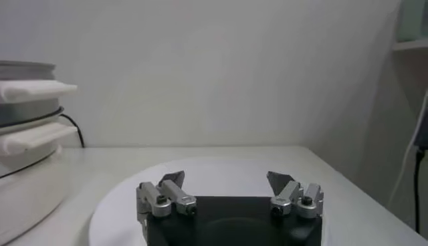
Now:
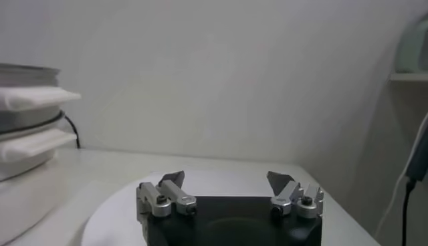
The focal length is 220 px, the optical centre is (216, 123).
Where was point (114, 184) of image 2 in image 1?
[120, 177]
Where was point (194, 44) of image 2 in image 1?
[188, 31]
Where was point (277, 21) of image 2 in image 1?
[270, 0]
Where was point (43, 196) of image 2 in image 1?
[50, 190]
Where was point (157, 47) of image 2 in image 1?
[151, 38]
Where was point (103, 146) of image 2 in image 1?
[107, 142]
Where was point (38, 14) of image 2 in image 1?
[29, 15]
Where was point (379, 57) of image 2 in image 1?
[379, 28]
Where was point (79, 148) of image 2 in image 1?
[83, 147]
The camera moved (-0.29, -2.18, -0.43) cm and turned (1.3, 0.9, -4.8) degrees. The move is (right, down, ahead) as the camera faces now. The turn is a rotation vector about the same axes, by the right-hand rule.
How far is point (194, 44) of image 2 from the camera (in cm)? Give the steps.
In image 1: (188, 31)
Lens distortion: small
With the camera's turn undone = (188, 31) rotated by (-1.3, -0.9, 4.8) degrees = (192, 35)
Parallax in y = 35 - 44 = -9 px, too small to triangulate
Depth by eye ≈ 55.3 cm
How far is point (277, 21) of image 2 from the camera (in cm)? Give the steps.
In image 1: (270, 0)
Lens distortion: small
With the camera's turn undone = (270, 0) rotated by (-1.3, -0.9, 4.8) degrees = (275, 12)
Parallax in y = 12 - 21 = -9 px, too small to triangulate
Depth by eye ≈ 54.4 cm
